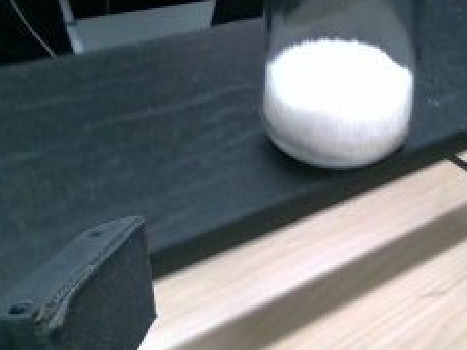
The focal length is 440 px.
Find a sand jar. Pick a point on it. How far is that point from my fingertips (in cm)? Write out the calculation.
Where the fingertips would meet: pixel (338, 245), depth ≈ 11.4 cm
Sand jar: pixel (340, 17), depth ≈ 14.7 cm
Ahead = object depth - fingertip depth = 14.7 - 11.4 = 3.3 cm
Right of the fingertips ≈ 0.4 cm
Down from the fingertips ≈ -7.4 cm
Total distance = √(ahead² + right² + down²) = √(3.3² + 0.4² + (-7.4)²) = 8.1 cm
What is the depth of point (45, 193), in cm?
17.2
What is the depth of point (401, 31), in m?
0.153
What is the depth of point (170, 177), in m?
0.180
